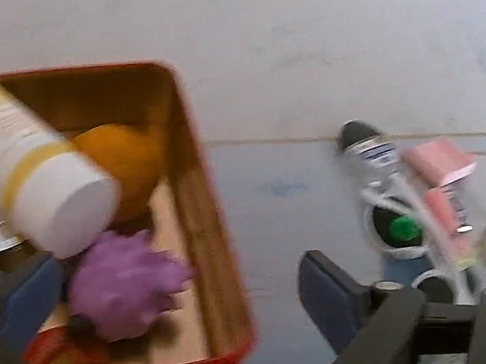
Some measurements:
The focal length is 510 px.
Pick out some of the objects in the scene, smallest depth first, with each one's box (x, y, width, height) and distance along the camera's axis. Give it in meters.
1. purple toy: [67, 230, 124, 112], 0.211 m
2. pink eraser: [423, 187, 37, 48], 0.306 m
3. pink eraser: [402, 137, 73, 50], 0.332 m

